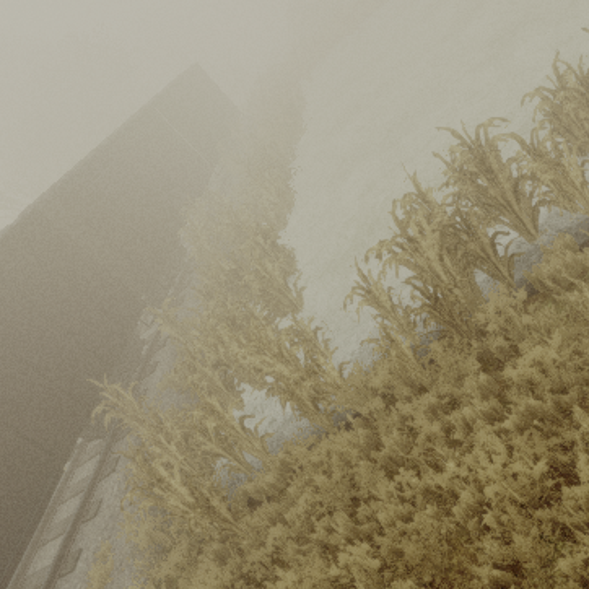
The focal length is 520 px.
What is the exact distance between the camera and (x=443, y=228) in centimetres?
720

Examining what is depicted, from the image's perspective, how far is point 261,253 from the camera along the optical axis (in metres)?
12.9

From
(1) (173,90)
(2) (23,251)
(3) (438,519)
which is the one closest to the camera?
(3) (438,519)

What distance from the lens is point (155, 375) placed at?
42.0 feet

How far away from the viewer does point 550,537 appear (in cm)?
483

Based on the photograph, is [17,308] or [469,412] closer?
[469,412]

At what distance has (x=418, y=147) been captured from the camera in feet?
47.3

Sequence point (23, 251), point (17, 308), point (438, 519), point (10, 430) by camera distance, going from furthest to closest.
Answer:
point (23, 251), point (17, 308), point (10, 430), point (438, 519)

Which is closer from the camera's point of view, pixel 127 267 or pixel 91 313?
pixel 91 313

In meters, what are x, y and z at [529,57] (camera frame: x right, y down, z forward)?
(5.72, -5.86, 13.61)

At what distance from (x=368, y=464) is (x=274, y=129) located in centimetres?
1864

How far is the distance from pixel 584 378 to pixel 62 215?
12403 mm

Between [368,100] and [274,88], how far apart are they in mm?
10377

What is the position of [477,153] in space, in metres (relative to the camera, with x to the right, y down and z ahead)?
(2.40, -1.89, 7.28)

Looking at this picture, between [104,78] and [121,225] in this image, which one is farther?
[104,78]

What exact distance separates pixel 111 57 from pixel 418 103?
33023 mm

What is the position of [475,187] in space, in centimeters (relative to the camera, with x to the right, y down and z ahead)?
(248, -149, 758)

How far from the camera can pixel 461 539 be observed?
5354 mm

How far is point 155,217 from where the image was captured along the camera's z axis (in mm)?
16412

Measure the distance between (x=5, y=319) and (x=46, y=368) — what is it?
126 centimetres

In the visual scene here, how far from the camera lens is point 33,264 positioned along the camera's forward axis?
1123 centimetres

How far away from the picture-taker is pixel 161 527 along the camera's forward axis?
8.56 m

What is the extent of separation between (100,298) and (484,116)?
403 inches
